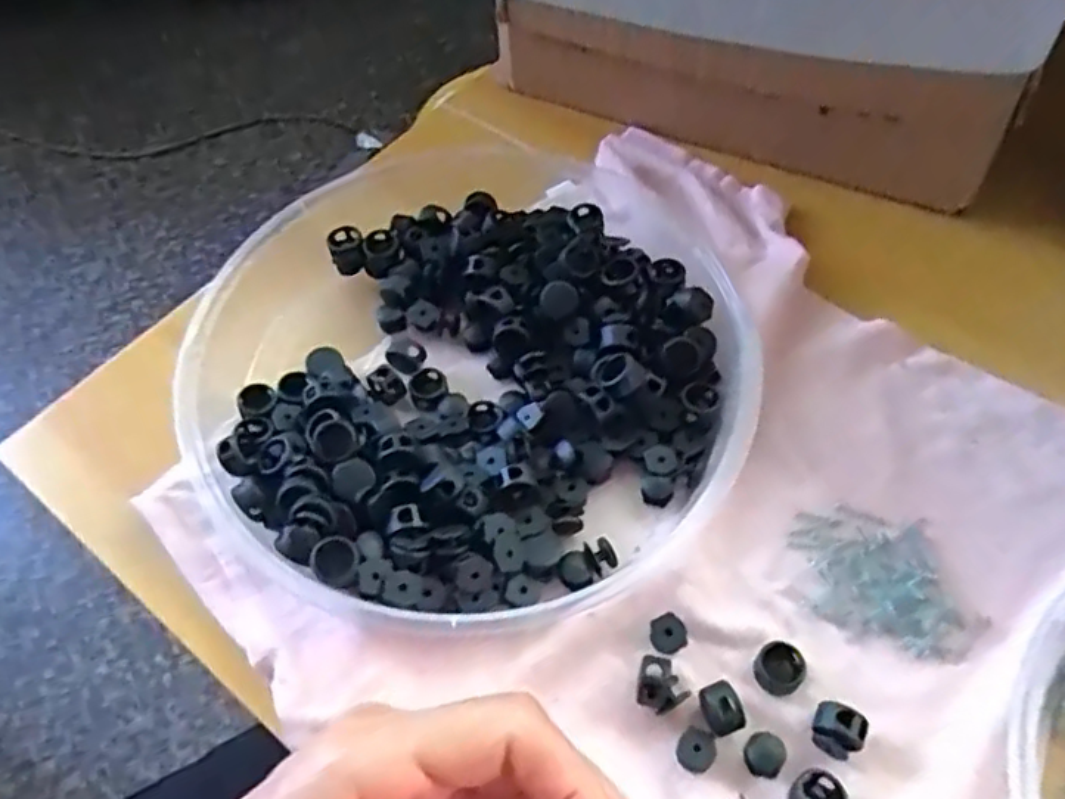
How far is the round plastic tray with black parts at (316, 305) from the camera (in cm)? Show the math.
Endpoints: (171, 382), (764, 382)
Physical size ≈ 25.8 cm
Apparent size = 764 - 171 = 593 px
Focal length ≈ 850 px
Depth = focal length · physical size / apparent size = 850 · 25.8 / 593 = 37.0 cm
